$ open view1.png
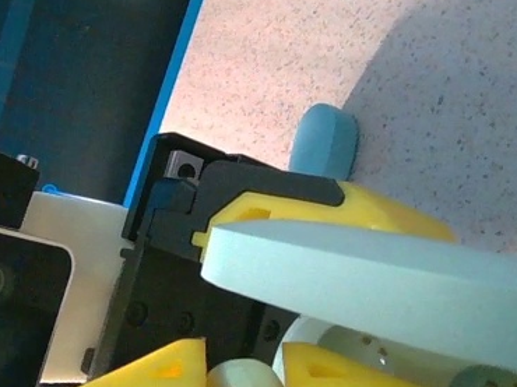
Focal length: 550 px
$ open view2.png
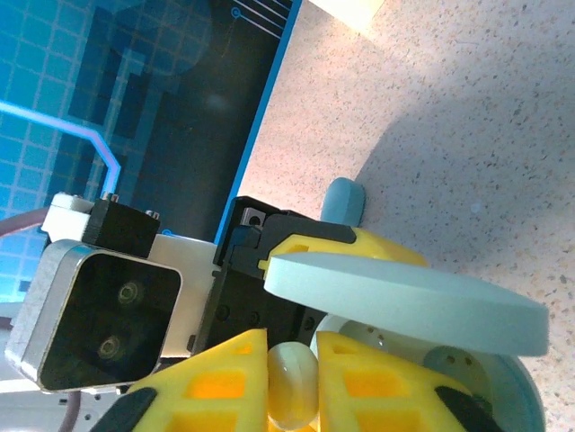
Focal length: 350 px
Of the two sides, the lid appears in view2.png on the right.
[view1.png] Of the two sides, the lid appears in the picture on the right.
